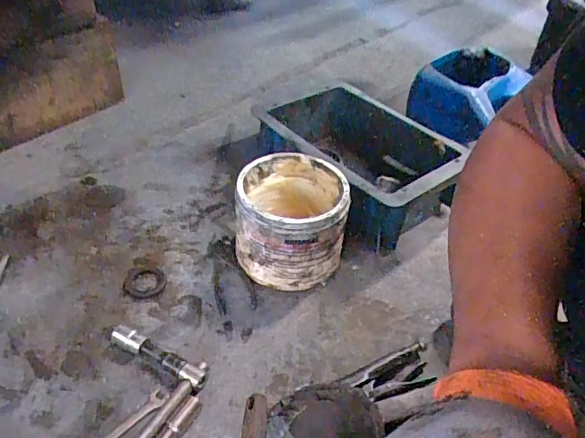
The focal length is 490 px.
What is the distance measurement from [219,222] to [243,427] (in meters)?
0.348

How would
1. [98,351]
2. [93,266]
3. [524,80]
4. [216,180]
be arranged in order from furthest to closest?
[524,80] > [216,180] > [93,266] > [98,351]

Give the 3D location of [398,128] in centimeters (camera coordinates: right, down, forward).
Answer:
(17.6, -15.0, 80.9)

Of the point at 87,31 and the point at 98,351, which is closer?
the point at 98,351

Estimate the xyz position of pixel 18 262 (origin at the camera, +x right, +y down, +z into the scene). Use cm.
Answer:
(-38.8, 6.2, 68.7)

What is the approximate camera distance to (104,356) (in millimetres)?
587

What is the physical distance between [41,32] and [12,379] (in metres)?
0.697

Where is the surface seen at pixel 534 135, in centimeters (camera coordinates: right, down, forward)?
(16.8, -5.8, 33.9)

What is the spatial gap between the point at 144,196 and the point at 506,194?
626 millimetres

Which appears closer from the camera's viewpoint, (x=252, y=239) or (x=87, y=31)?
(x=252, y=239)

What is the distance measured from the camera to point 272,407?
54.3cm

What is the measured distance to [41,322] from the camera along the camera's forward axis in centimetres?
62.2

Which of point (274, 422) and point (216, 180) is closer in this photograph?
point (274, 422)

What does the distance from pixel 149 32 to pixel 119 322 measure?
0.588 meters

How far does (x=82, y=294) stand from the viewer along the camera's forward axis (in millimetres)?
661

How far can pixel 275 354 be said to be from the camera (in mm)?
605

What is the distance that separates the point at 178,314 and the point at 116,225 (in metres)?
0.218

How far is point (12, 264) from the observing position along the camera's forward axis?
67.9cm

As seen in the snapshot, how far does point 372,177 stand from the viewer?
849 millimetres

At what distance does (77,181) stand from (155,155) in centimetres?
14.3

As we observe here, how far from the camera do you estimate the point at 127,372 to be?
57.3 cm

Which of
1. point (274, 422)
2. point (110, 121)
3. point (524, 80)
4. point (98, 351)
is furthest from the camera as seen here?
point (110, 121)

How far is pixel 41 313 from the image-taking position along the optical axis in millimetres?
633
